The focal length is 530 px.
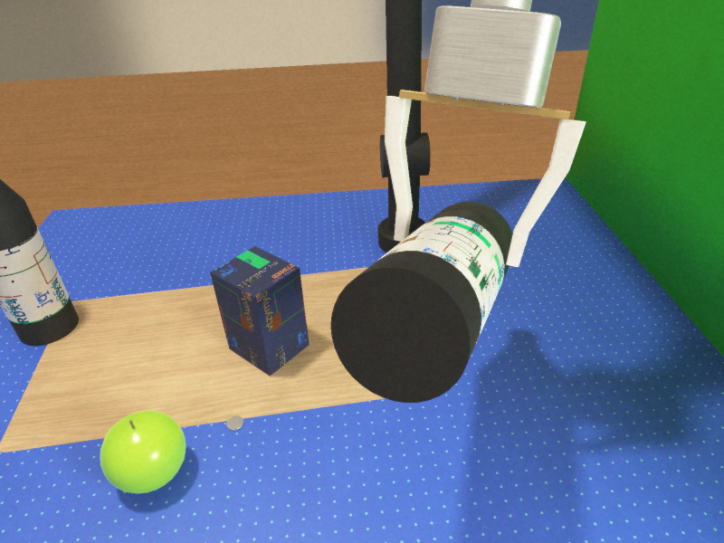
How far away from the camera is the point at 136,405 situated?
2.020ft

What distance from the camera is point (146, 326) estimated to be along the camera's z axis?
2.394 ft

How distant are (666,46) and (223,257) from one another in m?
0.715

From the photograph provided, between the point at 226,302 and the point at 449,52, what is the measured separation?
0.384 meters

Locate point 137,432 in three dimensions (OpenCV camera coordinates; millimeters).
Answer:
(-213, 152, 498)

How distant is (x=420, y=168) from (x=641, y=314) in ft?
1.196

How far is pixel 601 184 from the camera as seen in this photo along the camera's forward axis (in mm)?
915

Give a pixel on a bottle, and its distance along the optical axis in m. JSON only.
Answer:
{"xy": [423, 305], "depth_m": 0.305}

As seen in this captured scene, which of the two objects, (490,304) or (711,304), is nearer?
(490,304)

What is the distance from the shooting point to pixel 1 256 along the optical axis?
2.042 ft

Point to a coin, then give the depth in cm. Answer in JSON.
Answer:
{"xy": [234, 423], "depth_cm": 58.9}

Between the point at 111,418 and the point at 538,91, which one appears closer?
the point at 538,91

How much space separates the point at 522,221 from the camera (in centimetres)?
41.7

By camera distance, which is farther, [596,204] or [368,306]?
[596,204]

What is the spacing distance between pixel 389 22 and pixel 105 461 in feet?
1.999

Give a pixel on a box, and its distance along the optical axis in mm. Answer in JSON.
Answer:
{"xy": [261, 309], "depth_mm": 589}

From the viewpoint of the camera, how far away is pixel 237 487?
527 millimetres

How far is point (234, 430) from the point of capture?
58.2 centimetres

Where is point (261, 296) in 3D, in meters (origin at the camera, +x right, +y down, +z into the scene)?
(-0.111, 0.028, 0.582)

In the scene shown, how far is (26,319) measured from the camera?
67.8 centimetres
